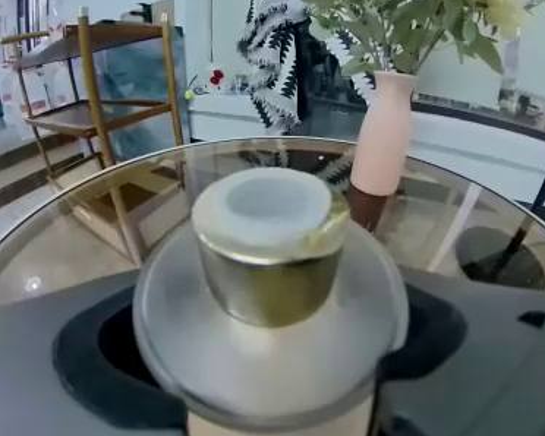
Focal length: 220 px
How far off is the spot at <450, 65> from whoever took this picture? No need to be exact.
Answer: 744 mm
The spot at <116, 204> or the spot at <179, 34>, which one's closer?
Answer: the spot at <116, 204>
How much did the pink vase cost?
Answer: The photo can't show what the pink vase cost.
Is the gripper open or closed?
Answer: Open, around a metal object
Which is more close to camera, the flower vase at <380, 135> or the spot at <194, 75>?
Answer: the flower vase at <380, 135>
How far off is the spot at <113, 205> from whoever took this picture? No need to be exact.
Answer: 209 mm
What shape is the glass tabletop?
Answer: Round
